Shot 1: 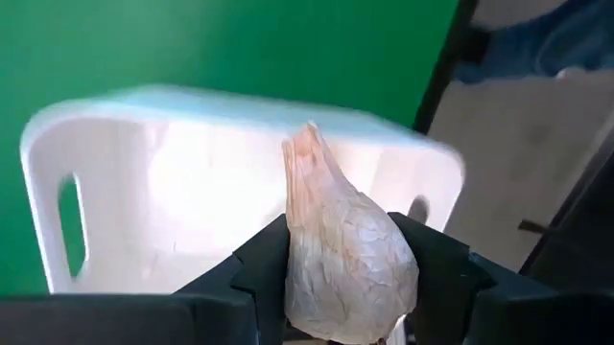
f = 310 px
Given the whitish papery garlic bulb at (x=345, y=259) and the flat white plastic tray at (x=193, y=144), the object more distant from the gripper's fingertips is the flat white plastic tray.
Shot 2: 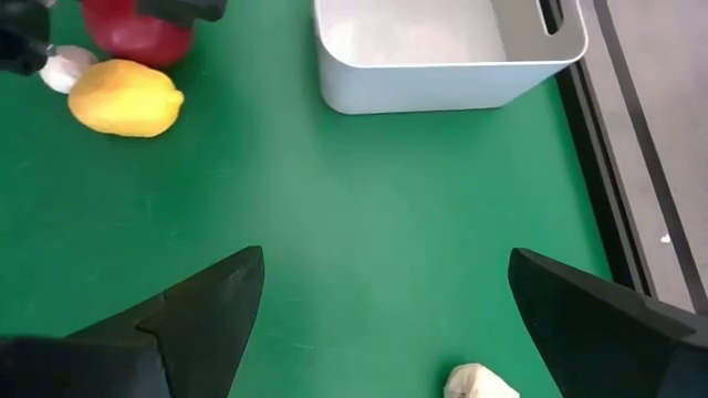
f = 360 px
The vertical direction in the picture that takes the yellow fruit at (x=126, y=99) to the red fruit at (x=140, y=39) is up.
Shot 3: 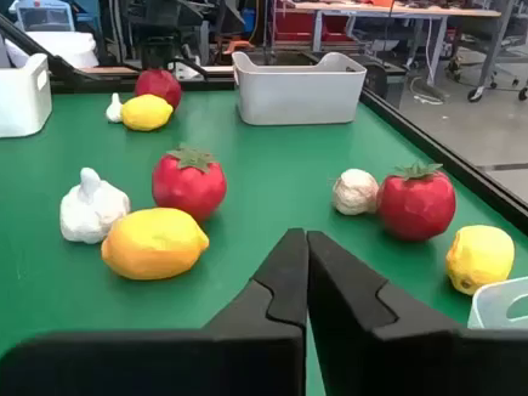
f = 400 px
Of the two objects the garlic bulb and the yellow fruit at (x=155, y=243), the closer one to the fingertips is the yellow fruit.
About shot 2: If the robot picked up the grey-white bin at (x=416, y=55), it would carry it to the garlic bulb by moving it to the left in the frame.
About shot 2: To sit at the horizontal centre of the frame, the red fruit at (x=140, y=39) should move right.
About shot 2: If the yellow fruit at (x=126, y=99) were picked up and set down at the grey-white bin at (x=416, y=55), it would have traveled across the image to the right.
